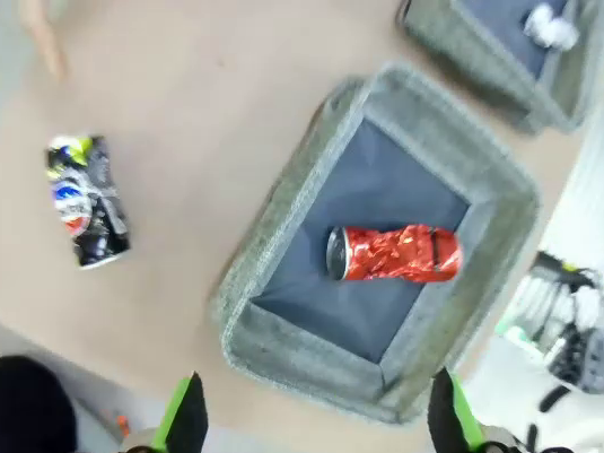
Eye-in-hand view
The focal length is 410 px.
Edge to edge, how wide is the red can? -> 4.4 centimetres
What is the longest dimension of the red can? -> 13.2 centimetres
